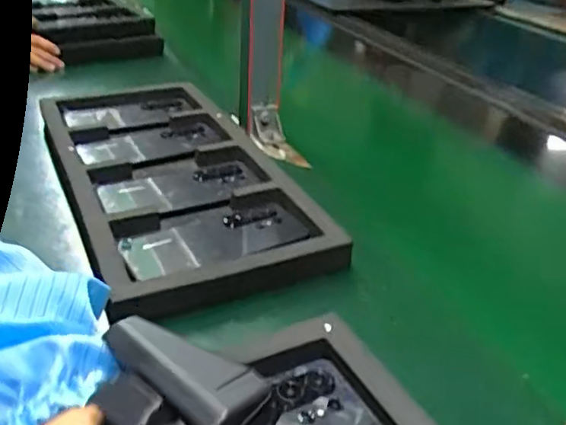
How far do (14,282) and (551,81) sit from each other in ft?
3.63

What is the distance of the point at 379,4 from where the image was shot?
156.8 centimetres

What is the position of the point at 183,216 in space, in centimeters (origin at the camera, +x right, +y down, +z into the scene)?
(-9.9, 0.4, 60.0)

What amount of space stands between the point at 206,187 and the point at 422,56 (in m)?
0.68

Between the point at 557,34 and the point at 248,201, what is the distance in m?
1.26

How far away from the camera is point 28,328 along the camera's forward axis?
23.5 cm

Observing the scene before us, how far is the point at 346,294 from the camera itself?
0.55 meters

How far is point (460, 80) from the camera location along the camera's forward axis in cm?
105.9

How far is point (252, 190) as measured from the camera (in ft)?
2.11

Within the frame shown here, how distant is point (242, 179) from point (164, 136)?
157 mm

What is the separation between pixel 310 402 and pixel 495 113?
0.80 m

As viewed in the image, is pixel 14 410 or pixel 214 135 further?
pixel 214 135

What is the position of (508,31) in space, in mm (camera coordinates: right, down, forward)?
(654, -524, 1753)

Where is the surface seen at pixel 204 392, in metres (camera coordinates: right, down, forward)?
(-0.027, 0.061, 0.205)

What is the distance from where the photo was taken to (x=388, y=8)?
1573 mm

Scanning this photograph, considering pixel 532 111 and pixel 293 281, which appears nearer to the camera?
pixel 293 281

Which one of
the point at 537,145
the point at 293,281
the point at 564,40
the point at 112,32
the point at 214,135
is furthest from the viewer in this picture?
the point at 564,40

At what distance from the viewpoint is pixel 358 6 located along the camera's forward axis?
66.08 inches

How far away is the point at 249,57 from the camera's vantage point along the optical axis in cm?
80.0

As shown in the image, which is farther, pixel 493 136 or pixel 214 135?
pixel 493 136

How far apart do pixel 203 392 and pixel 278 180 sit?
448 millimetres

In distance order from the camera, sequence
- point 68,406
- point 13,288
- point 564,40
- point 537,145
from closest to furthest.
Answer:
point 68,406
point 13,288
point 537,145
point 564,40

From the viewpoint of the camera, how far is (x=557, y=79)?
112.0cm
